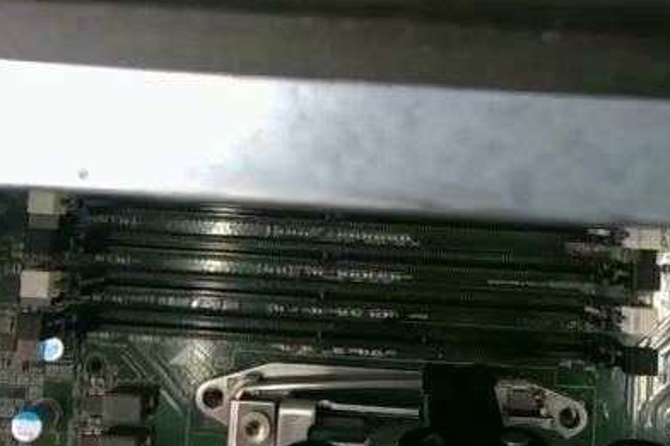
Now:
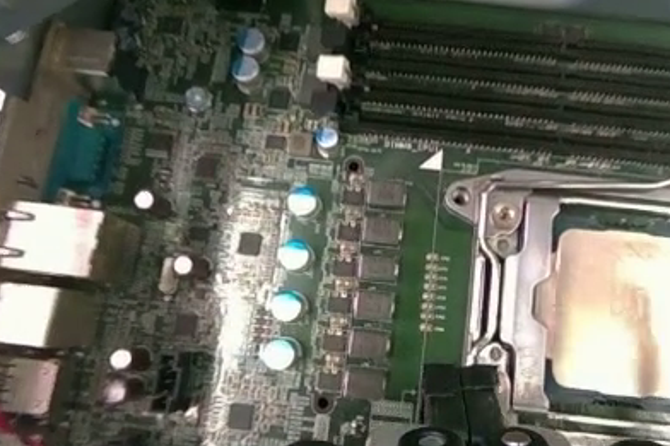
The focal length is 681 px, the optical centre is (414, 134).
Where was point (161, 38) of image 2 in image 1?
out of view
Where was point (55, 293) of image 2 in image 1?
out of view
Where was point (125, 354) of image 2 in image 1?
out of view
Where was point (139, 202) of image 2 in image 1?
out of view
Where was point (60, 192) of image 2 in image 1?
out of view
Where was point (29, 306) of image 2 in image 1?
out of view
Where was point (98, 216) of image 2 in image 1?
out of view
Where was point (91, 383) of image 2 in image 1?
out of view
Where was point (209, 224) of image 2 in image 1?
out of view
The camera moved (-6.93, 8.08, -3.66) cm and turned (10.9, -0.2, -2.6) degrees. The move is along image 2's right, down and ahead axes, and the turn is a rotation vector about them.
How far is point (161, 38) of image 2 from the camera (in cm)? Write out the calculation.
Match in image 1: out of view, so can't triangulate
Depth by eye ≈ 21.1 cm
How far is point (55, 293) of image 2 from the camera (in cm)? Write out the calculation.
Match in image 1: out of view, so can't triangulate
Depth by eye ≈ 16.2 cm
